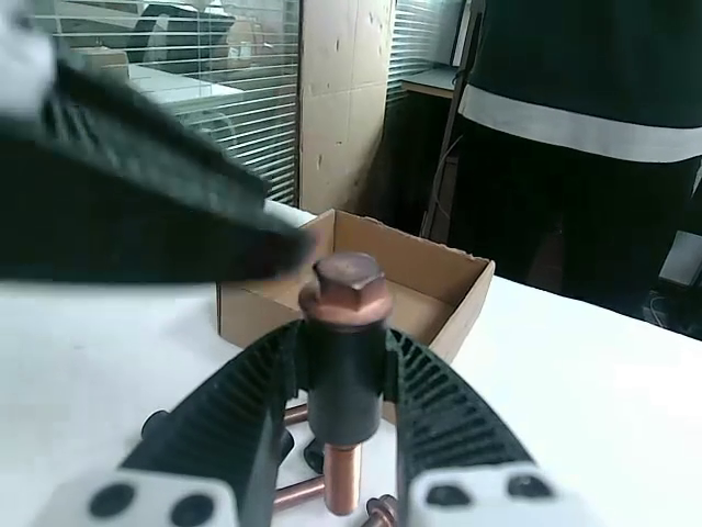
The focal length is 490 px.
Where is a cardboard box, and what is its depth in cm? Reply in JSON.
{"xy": [440, 284], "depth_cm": 42.7}
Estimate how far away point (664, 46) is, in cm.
56.7
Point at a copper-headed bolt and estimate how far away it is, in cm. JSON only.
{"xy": [381, 509], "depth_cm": 24.5}
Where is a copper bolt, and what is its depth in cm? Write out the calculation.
Pixel: (342, 460)
Endpoints: (325, 480), (359, 480)
Span in pixels = 359 − 325 = 34 px
Real span ≈ 1.0 cm
Depth = focal length × real span / span in pixels = 490 × 1.0 / 34 = 14.4 cm
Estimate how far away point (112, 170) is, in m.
0.08
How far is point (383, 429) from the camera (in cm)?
30.7
